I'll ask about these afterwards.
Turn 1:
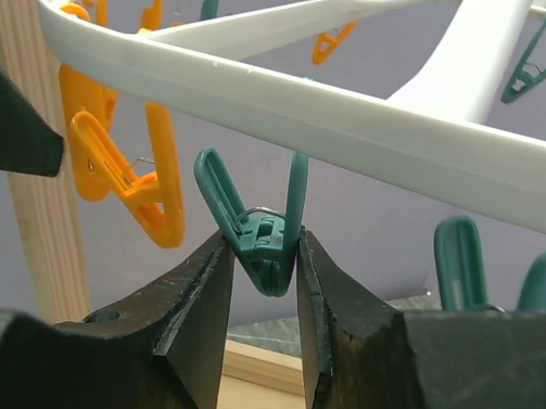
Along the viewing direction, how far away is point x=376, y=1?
It's about 19.6 cm away.
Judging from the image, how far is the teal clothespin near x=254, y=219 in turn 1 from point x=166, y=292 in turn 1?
That's roughly 5.0 cm.
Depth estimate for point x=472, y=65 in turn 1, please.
Point x=472, y=65 in turn 1 sits about 10.9 cm away.
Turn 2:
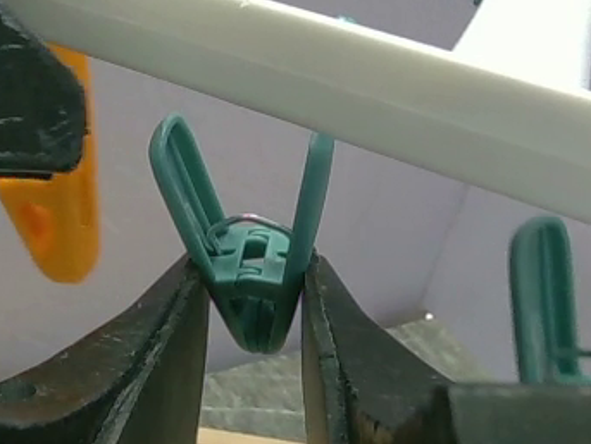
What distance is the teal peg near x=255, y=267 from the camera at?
About 12.8 cm.
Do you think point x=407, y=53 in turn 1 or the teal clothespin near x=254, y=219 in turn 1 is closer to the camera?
The teal clothespin near x=254, y=219 in turn 1.
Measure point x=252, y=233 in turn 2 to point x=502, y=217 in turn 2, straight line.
Roughly 58.1 cm.
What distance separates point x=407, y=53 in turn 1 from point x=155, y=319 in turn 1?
About 51.4 cm, straight-line.
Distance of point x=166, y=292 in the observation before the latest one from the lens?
Point x=166, y=292 in the observation before the latest one sits about 9.1 cm away.
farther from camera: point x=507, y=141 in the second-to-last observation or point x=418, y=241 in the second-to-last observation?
Point x=418, y=241 in the second-to-last observation, I'd say.
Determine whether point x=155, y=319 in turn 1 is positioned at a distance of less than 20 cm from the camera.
Yes
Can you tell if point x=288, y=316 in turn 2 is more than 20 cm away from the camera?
No
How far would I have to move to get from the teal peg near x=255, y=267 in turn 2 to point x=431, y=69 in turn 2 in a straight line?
The distance is about 5.6 cm.
